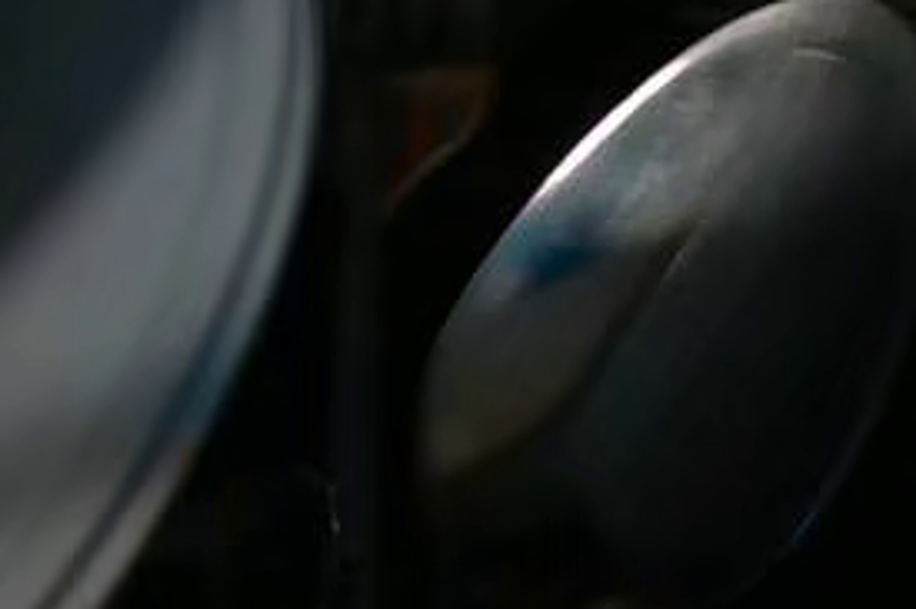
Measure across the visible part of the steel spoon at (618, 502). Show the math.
Physical span ≈ 3.6 cm
Endpoints: (426, 382), (751, 585)
Apparent span = √((751 − 426)² + (585 − 382)²) = 383 px
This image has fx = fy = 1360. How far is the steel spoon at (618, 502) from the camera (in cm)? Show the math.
Depth = focal length × physical span / apparent span = 1360 × 3.6 / 383 = 12.8 cm
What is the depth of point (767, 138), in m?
0.125
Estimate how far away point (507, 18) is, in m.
0.170
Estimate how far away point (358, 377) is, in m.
0.138
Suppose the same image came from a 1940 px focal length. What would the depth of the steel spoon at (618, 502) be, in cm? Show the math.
Depth = focal length × physical span / apparent span = 1940 × 3.6 / 383 = 18.2 cm
